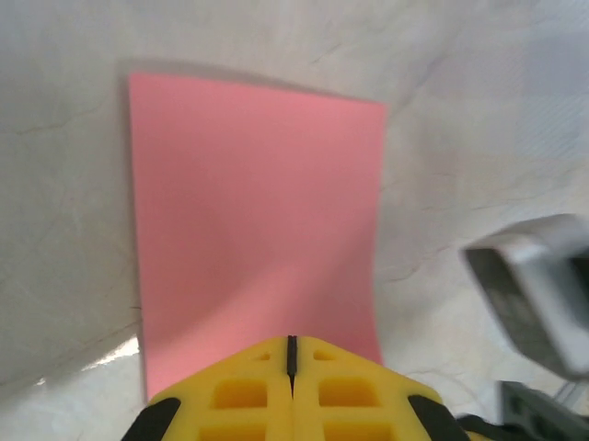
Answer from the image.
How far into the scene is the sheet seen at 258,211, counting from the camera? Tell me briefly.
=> Maybe 0.115 m.
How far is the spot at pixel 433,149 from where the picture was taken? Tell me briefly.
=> Looks like 0.169 m.
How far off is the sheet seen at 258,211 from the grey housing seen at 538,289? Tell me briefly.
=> Looks like 0.082 m.
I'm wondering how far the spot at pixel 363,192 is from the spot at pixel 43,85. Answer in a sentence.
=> I'd say 0.108 m.
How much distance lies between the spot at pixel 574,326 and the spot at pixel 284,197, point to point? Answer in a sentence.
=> It comes to 0.088 m.
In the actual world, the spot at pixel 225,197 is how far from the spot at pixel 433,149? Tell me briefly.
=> Somewhere around 0.110 m.
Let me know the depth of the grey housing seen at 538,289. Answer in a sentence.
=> That's 0.096 m.
